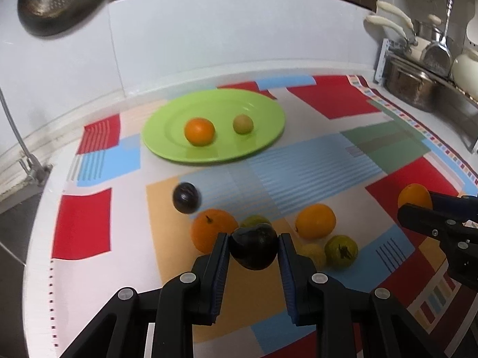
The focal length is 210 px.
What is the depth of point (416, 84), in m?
0.407
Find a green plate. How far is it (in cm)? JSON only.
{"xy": [163, 136], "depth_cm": 27.9}
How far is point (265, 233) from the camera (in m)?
0.109
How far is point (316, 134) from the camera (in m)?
0.305
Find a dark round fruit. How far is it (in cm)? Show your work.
Position in the image: (186, 198)
Opposite edges: (186, 182), (186, 213)
Apparent size = 213 - 182 = 31 px
Actual size ≈ 3.0 cm
Distance = focal length × actual size / apparent size = 210 × 3.0 / 31 = 20.3 cm
